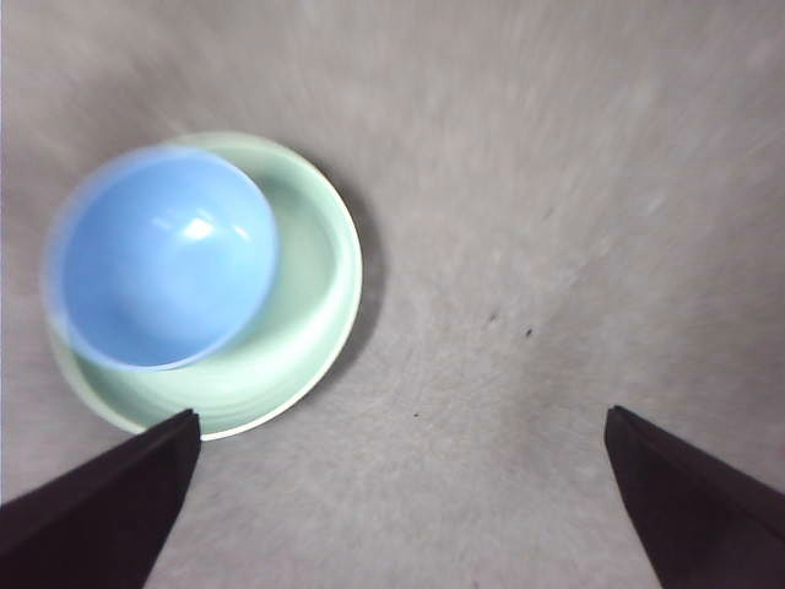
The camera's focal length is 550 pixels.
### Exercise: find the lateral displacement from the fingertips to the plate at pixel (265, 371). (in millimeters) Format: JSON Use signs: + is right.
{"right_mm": -87}

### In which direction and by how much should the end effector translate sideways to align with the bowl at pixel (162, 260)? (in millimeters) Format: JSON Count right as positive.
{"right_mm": -158}

